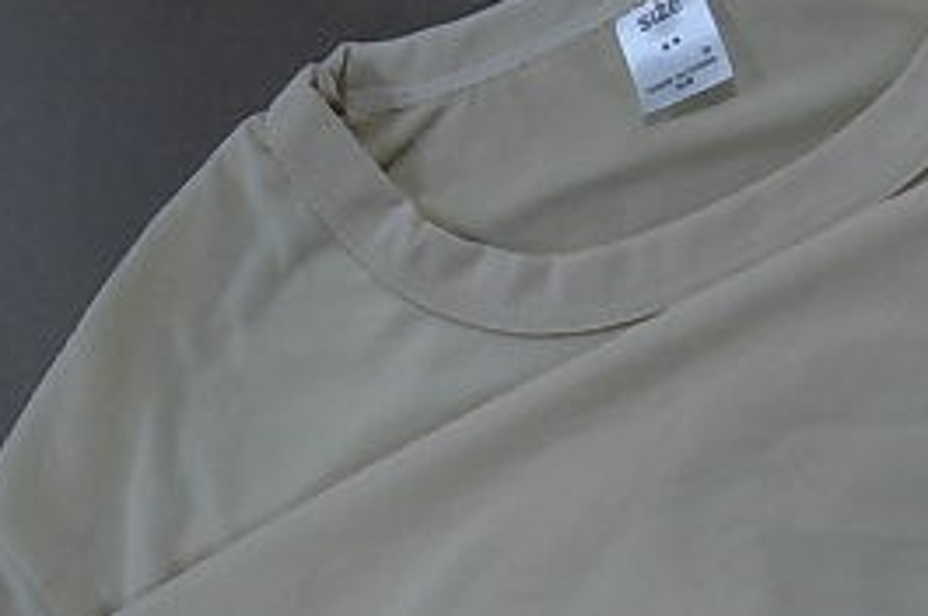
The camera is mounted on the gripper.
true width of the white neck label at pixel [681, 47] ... 2.0 centimetres.
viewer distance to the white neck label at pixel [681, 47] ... 34.2 centimetres.
